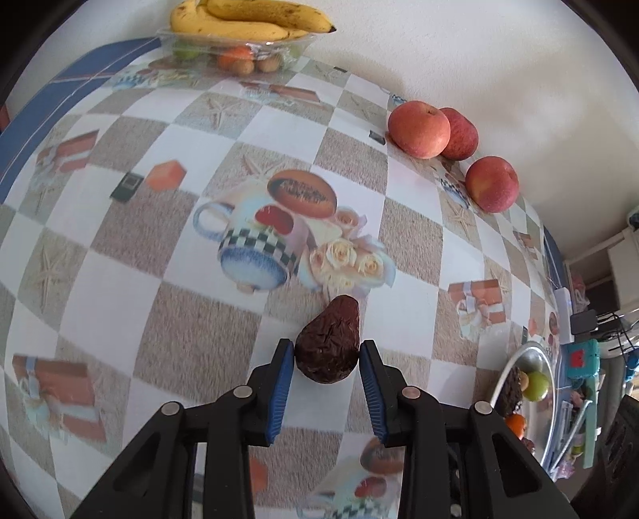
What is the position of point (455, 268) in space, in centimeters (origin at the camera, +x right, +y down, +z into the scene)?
(12.2, -1.2, 20.6)

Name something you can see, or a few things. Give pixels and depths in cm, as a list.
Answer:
- checkered oilcloth table (120, 280): 11.1 cm
- pear-shaped dried fruit (328, 346): 11.6 cm

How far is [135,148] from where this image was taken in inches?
5.15

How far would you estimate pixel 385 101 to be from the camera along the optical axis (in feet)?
0.904

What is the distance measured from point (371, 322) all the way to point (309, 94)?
0.254 meters

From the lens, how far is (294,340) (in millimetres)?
142

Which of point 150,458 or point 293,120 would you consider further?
point 293,120

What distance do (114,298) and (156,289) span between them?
31 mm

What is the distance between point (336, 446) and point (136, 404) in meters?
0.124

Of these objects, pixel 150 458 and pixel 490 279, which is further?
pixel 490 279

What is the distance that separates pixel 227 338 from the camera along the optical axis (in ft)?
0.421

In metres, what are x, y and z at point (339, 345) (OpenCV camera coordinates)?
(0.008, 0.032, 0.118)

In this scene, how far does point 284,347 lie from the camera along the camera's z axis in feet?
0.363

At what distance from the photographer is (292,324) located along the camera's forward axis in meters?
0.145

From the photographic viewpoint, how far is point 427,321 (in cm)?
18.1

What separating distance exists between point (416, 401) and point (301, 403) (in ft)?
0.267

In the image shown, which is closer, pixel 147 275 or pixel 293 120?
pixel 147 275

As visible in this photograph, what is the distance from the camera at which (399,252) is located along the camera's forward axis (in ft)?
0.618
